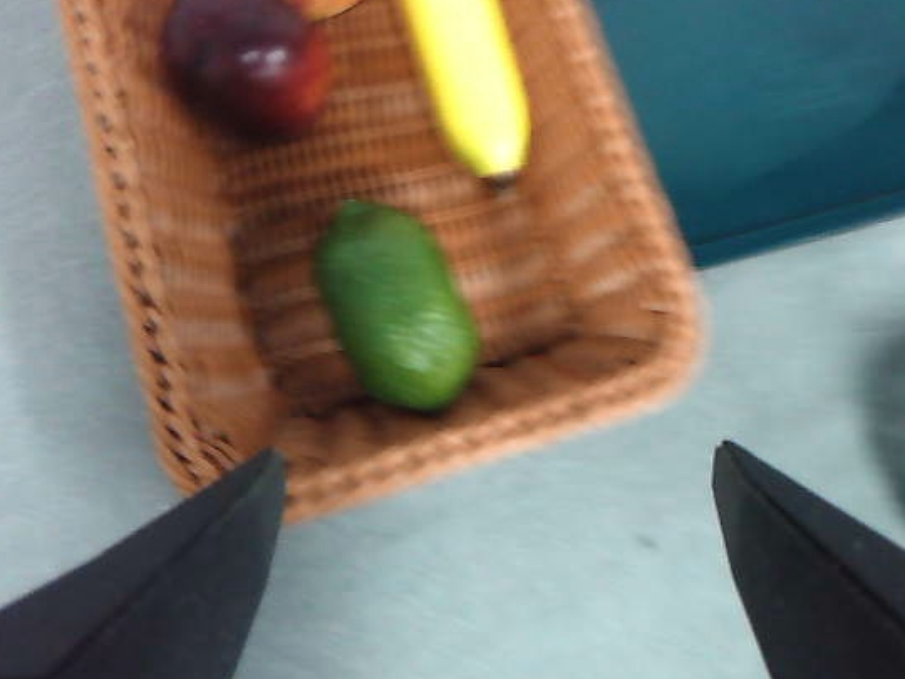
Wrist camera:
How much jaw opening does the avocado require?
1.9 inches
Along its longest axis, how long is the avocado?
3.4 inches
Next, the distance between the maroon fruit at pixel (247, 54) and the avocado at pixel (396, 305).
4.2 inches
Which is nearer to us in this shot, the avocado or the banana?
the avocado
